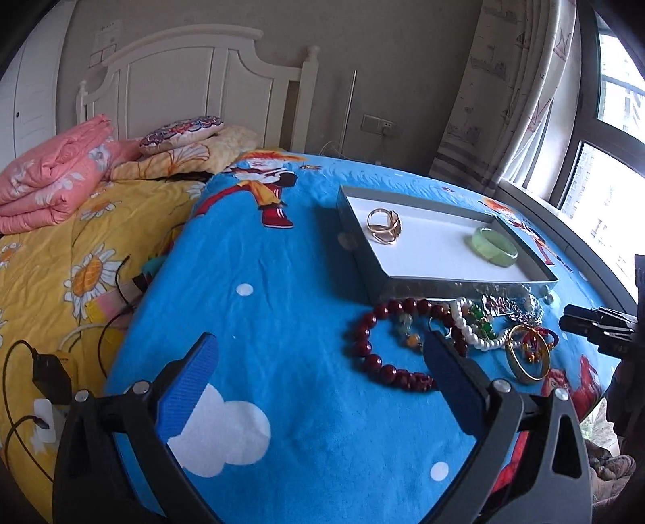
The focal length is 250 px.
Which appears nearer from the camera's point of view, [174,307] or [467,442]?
[467,442]

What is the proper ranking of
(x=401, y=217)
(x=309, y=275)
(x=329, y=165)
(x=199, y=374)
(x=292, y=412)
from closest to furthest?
(x=199, y=374) → (x=292, y=412) → (x=309, y=275) → (x=401, y=217) → (x=329, y=165)

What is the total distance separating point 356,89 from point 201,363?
125.9 centimetres

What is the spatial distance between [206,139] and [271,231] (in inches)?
32.26

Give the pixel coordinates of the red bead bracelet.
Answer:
[387,347]

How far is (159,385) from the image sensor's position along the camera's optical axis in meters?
0.07

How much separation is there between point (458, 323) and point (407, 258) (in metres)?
0.10

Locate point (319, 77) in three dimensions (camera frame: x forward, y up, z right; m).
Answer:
(0.926, 0.880, -0.010)

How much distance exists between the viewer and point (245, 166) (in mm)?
395

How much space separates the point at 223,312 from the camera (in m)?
0.16

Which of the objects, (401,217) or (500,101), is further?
(500,101)

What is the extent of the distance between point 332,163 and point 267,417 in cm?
47.9

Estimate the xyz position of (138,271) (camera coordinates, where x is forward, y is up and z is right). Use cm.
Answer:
(36.7, -1.1, -33.8)

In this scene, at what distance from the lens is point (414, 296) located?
0.18 meters

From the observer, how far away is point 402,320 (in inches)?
6.88

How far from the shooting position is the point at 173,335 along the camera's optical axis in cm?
13.6

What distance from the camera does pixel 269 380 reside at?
5.07 inches

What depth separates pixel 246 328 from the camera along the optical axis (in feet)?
0.50
